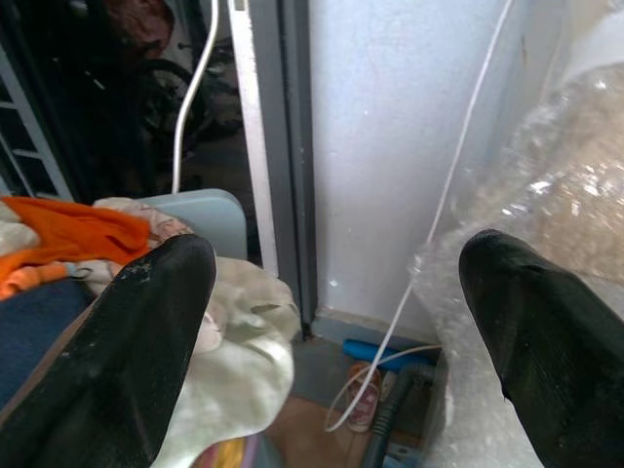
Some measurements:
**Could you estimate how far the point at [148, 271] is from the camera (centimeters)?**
7.5

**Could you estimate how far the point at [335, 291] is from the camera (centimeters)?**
92.1

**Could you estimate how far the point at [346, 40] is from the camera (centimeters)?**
64.8

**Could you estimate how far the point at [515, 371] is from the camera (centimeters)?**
7.8

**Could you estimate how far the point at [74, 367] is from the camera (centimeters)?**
5.6

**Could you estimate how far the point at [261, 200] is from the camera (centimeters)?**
80.6

